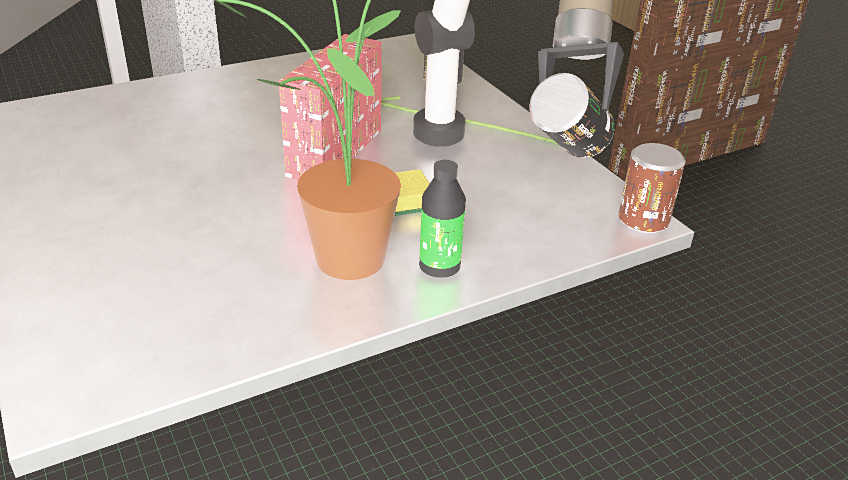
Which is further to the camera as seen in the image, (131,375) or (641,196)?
(641,196)

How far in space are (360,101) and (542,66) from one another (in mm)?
349

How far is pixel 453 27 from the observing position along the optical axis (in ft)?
4.092

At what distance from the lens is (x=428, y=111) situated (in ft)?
4.413

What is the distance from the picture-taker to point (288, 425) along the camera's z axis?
207.8 centimetres

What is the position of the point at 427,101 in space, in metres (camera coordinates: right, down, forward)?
(0.006, -0.227, 1.339)

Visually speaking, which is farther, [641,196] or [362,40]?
[641,196]

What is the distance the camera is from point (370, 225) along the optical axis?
100.1 cm

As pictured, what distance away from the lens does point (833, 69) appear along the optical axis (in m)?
4.085

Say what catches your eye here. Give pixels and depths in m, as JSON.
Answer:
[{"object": "box", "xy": [316, 114], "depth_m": 1.173}]

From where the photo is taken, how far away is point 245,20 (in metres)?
4.324

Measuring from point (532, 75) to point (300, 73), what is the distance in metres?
2.839

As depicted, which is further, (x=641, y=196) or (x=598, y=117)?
(x=641, y=196)

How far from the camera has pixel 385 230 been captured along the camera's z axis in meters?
1.030

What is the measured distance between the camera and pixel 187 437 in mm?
2034

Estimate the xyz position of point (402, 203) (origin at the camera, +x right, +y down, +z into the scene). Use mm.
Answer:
(-31, -52, 1175)

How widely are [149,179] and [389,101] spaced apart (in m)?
0.460

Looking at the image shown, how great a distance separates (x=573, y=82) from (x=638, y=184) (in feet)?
0.768
